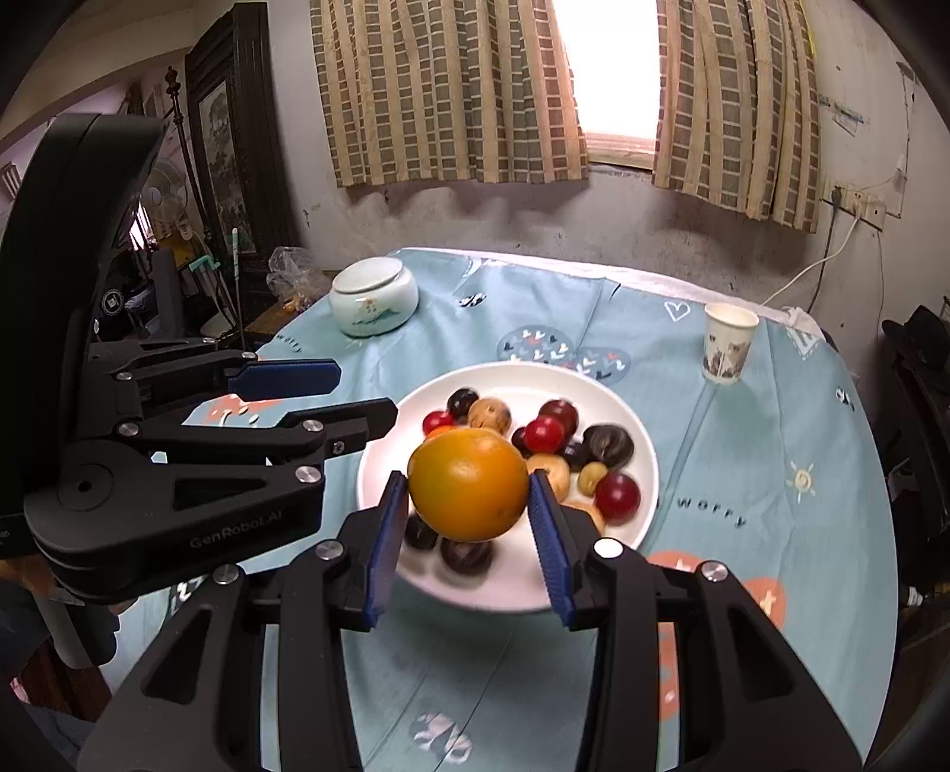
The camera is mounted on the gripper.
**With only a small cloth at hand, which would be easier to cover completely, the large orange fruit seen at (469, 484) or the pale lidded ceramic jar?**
The large orange fruit

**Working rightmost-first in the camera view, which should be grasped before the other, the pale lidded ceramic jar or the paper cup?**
The paper cup

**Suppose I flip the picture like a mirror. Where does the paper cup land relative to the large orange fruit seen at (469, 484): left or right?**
Left

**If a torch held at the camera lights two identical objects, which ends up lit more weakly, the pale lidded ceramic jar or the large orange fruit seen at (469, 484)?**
The pale lidded ceramic jar

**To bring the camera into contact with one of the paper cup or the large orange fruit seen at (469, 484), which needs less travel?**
The large orange fruit

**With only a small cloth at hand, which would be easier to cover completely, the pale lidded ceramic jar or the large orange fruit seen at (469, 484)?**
The large orange fruit

